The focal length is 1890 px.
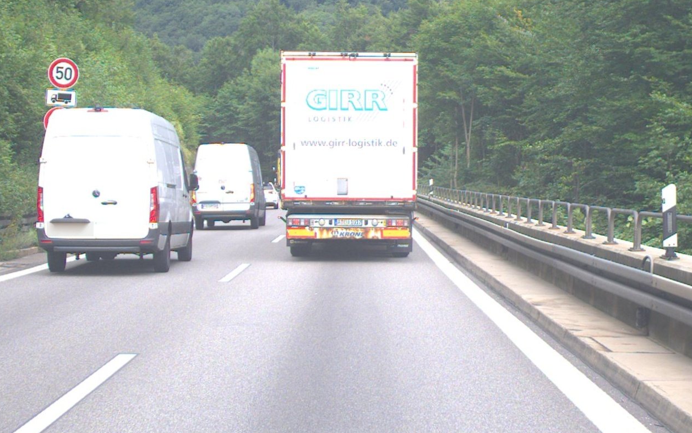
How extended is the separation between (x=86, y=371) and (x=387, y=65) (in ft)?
65.0

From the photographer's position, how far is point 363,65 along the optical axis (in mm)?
34370

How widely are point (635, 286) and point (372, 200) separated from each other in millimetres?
16320

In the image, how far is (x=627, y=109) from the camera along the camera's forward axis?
2295 inches

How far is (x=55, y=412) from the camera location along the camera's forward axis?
41.5 feet

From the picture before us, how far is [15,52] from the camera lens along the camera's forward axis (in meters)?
44.6

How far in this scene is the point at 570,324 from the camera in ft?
61.8

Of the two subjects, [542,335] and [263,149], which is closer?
[542,335]

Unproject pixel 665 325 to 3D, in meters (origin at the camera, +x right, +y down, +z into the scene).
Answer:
(2.89, 0.98, 17.01)

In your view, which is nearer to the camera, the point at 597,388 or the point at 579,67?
the point at 597,388

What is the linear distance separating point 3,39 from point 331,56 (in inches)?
489

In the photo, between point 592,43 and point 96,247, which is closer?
point 96,247

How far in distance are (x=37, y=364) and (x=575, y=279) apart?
10733mm

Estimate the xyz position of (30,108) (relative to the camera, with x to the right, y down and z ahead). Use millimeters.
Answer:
(-7986, -2718, 47795)

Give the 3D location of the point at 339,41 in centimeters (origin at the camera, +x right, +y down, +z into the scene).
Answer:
(-12, -317, 3436)

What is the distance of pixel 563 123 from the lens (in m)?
73.2

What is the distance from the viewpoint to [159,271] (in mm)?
28617

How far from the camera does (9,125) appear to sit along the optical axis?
44.3 meters

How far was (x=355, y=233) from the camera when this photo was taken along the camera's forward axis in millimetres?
34703

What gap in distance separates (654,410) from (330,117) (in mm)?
21845

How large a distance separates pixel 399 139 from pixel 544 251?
7.18m

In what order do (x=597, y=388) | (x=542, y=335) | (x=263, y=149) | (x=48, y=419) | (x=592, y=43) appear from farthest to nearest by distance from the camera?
(x=592, y=43) > (x=263, y=149) > (x=542, y=335) > (x=597, y=388) > (x=48, y=419)

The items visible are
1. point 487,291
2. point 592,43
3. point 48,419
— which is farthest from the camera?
point 592,43
